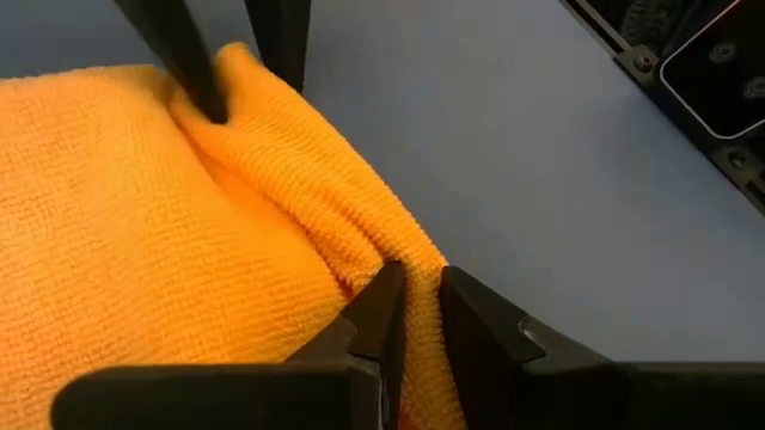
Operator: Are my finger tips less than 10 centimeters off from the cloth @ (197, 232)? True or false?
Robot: True.
